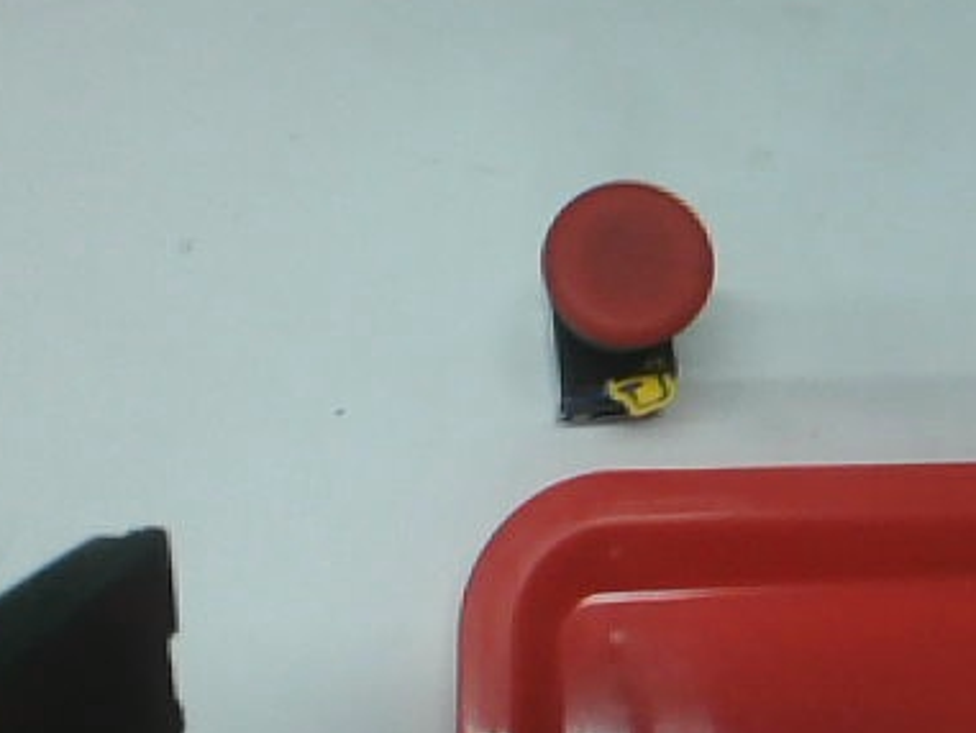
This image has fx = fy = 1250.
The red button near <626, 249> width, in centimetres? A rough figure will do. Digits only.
4
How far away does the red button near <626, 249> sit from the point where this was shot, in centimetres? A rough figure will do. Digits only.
28
